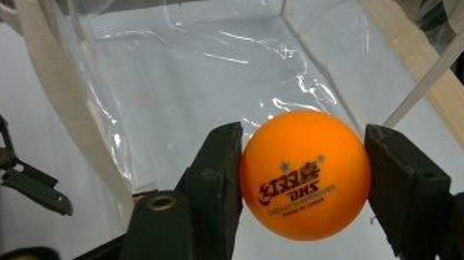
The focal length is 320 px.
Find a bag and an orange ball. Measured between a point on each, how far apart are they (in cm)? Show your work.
Bag: at (182, 44), depth ~ 35.1 cm
Orange ball: at (304, 171), depth ~ 7.0 cm
Difference in the image plane ~ 15.1 cm
Depth difference = 35.1 - 7.0 = 28.1 cm
Distance = sqrt(difference in the image plane**2 + depth difference**2) = sqrt(15.1**2 + 28.1**2) = 31.9 cm
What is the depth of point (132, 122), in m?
0.297
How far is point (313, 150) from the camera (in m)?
0.072
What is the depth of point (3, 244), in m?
0.230
